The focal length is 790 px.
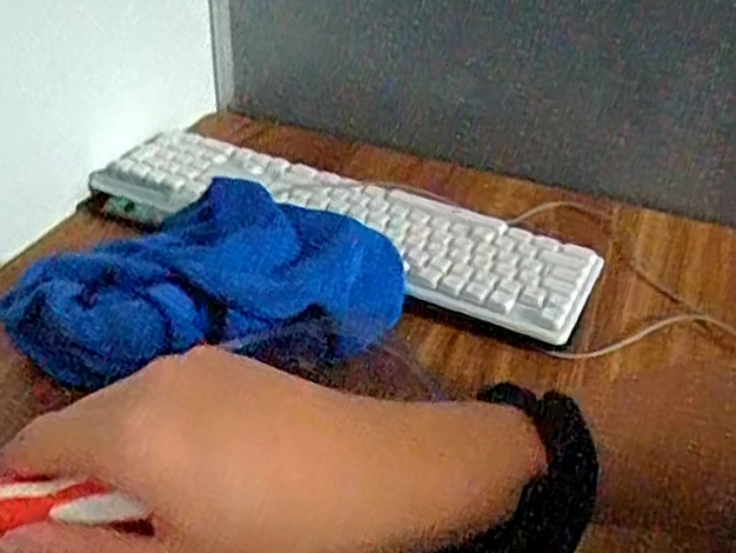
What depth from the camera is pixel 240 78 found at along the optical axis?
2.840 ft

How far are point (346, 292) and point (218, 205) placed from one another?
0.13 m

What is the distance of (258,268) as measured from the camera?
0.55 meters

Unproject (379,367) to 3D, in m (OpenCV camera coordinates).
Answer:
(0.008, 0.063, 0.543)

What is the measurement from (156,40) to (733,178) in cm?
61.6

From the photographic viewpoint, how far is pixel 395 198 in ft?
2.24

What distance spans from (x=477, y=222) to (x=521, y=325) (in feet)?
0.42

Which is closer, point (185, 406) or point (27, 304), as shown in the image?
point (185, 406)

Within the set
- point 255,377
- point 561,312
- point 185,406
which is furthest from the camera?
point 561,312

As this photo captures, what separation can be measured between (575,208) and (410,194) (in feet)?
0.63

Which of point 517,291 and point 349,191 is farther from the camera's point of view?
point 349,191

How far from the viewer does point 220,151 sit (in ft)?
2.48

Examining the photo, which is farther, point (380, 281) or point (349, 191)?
point (349, 191)

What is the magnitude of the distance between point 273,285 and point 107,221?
22.8cm

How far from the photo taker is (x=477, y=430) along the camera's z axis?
29.3 centimetres

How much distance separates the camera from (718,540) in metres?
0.35

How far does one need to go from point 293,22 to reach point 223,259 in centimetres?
31.2

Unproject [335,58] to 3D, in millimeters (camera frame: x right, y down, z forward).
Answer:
(-31, -208, 748)

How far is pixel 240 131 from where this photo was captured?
36.47 inches

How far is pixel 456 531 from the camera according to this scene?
27.1 cm

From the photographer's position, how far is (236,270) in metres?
0.55

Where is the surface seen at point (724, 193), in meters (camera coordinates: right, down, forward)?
(0.329, -0.076, 0.724)

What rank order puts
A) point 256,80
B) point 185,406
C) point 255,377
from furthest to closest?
point 256,80
point 255,377
point 185,406
